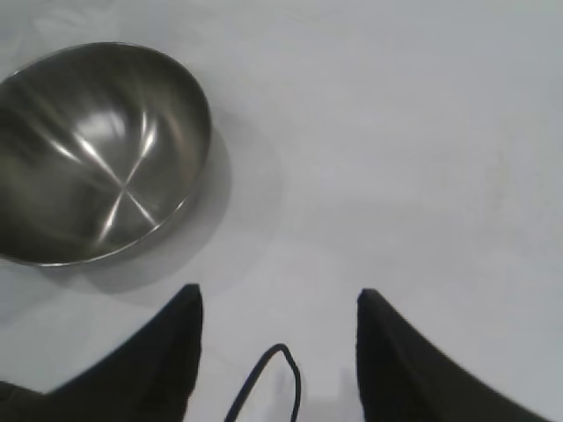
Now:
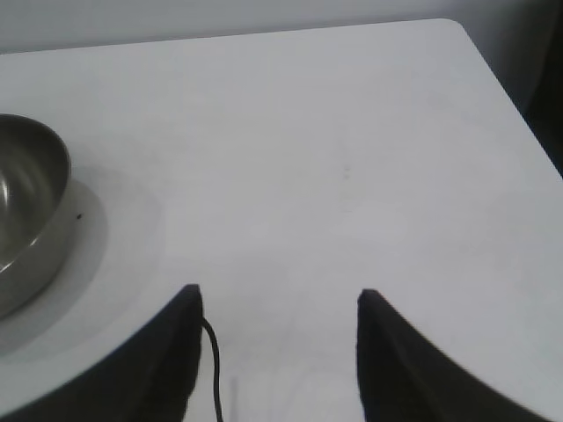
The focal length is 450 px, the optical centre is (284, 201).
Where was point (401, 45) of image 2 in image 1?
out of view
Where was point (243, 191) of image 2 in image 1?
[367, 190]
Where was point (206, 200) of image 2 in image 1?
[327, 189]
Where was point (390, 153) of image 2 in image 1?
[548, 192]
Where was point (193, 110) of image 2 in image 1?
[338, 68]
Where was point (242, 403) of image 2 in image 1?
out of view
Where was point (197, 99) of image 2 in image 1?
[346, 55]
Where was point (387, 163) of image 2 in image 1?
[541, 204]
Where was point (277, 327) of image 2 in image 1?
hidden
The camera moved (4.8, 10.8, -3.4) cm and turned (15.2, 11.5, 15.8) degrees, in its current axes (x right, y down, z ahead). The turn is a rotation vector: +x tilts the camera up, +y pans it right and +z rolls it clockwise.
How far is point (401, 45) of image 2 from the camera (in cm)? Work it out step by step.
Match in image 1: out of view, so can't triangulate
Estimated depth ≈ 64.4 cm
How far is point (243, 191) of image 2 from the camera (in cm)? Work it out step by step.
Match in image 1: (367, 190)
Lens distortion: small
Corrected for the turn = (367, 190) rotated by (-15.2, -11.5, -15.8) degrees = (288, 299)
Disparity in y = 299 - 191 = 108 px
Pixels from centre = 299 - 201 = 98 px
Depth = (focal length * move down - pixels from centre * move ahead) / disparity = (450 * 10.8 - 98 * (-3.4)) / 108 = (4860 - (-333.2)) / 108 = 5193.2 / 108 = 48.1 cm
